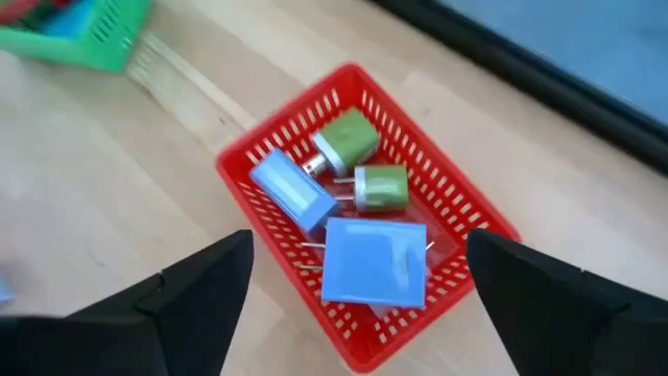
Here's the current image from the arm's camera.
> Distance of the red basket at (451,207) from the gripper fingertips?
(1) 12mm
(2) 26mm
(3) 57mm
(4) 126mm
4
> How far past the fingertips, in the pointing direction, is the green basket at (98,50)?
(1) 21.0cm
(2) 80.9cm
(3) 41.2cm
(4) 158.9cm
1
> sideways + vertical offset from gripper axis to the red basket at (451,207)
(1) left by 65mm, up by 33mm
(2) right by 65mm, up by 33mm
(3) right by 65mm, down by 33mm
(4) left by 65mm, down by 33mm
3
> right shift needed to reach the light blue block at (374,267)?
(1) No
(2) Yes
2
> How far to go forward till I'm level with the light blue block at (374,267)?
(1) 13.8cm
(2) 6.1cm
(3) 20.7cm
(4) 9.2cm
2
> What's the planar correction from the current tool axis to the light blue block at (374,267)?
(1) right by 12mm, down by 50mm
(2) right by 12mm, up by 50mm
1
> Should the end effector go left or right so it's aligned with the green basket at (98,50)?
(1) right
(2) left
2
